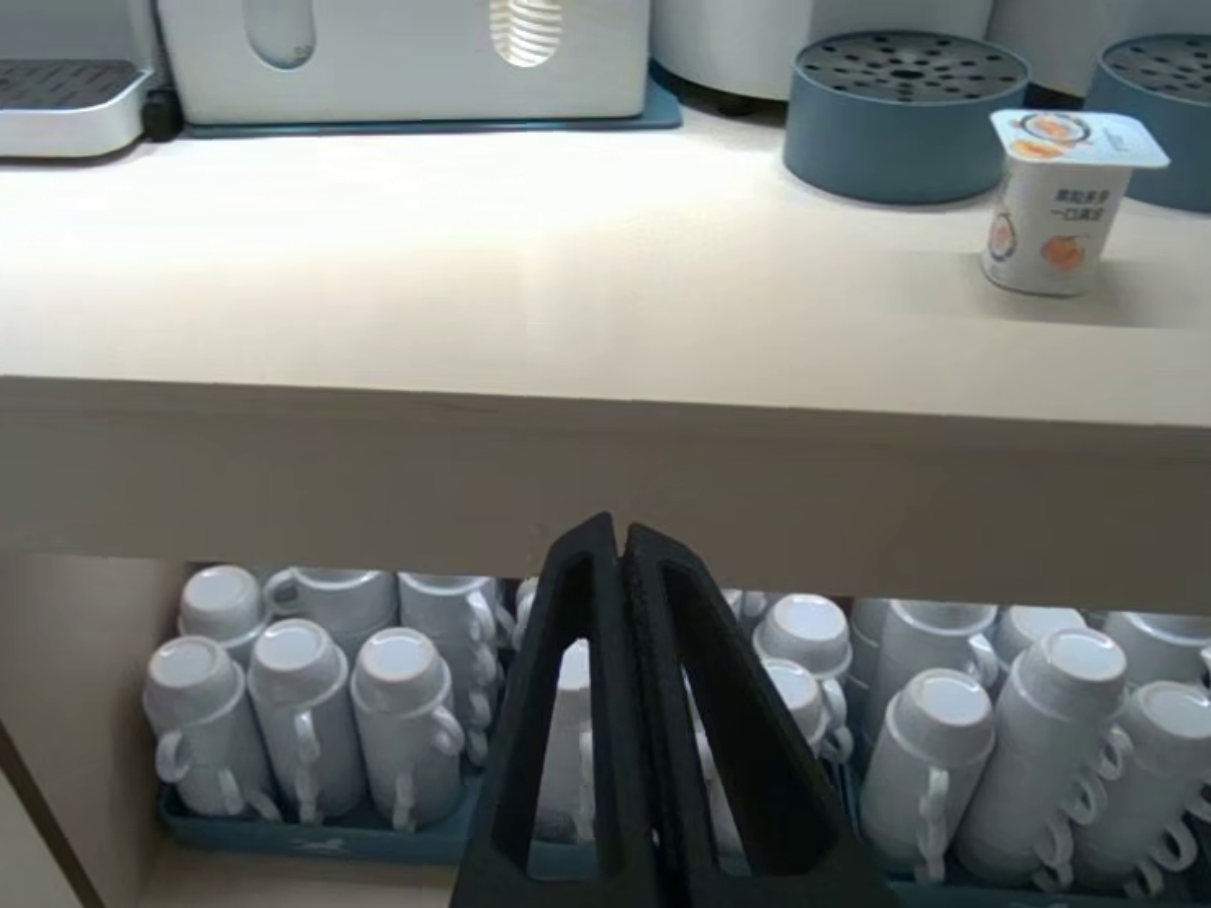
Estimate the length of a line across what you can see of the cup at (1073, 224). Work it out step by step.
Real span ≈ 7.8 cm
Edge pixels: (1069, 294), (1082, 112)
Apparent span = √((1082 − 1069)² + (294 − 112)²) = 182 px
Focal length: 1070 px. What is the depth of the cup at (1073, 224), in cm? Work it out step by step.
Distance from the camera = focal length × real span / apparent span = 1070 × 7.8 / 182 = 45.9 cm
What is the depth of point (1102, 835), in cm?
75.8
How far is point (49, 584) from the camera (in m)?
0.657
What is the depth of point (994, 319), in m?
0.455
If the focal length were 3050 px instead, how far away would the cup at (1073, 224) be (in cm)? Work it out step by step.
Distance from the camera = focal length × real span / apparent span = 3050 × 7.8 / 182 = 130.7 cm
